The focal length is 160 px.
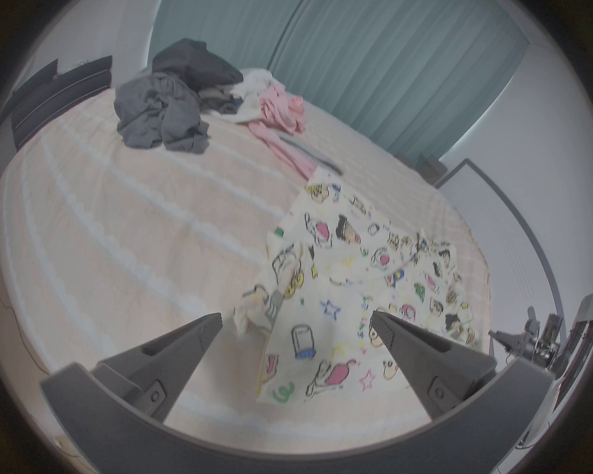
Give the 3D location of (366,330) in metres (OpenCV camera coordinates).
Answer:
(0.086, 0.116, 0.168)

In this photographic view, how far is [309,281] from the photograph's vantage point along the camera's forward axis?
0.541ft

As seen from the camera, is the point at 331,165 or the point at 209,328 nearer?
the point at 209,328

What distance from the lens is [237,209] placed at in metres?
0.200

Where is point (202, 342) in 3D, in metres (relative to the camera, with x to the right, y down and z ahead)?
(-0.050, 0.057, 0.068)

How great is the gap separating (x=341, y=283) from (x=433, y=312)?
0.268 meters

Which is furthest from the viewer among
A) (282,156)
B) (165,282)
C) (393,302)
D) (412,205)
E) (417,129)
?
(417,129)

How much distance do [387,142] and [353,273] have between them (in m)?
1.522

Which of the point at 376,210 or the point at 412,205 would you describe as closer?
the point at 376,210

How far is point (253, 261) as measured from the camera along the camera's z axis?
0.173 m

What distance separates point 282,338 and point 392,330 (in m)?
0.095

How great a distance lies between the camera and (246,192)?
22.1cm

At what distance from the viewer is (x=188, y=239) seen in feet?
0.500

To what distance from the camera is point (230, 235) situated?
0.178m

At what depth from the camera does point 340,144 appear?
0.559 metres

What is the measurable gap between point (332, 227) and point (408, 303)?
0.666 feet

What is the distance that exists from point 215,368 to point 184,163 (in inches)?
10.54

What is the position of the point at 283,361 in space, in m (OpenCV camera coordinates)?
(-0.012, 0.112, 0.120)

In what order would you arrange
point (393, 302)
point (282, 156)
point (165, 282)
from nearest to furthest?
1. point (165, 282)
2. point (393, 302)
3. point (282, 156)

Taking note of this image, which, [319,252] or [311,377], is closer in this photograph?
[311,377]

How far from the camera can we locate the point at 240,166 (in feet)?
0.808

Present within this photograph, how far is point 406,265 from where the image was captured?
305 millimetres

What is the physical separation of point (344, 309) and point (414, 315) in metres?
0.182
